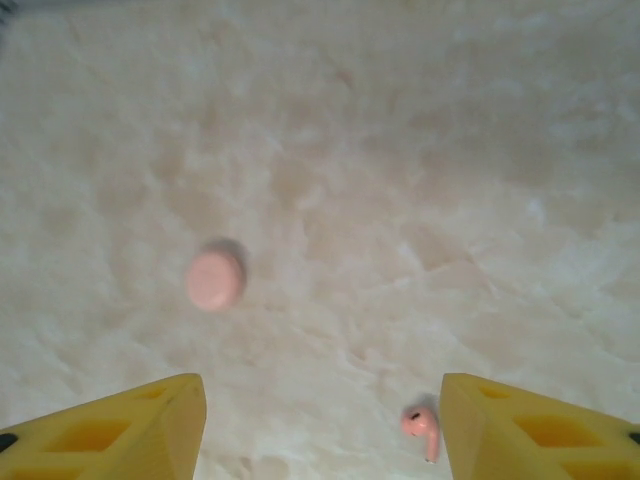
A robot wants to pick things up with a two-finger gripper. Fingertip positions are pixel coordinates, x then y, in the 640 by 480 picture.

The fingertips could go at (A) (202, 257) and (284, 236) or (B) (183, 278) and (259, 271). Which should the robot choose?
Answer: B

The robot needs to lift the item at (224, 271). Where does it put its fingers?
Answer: [[209, 323], [230, 240]]

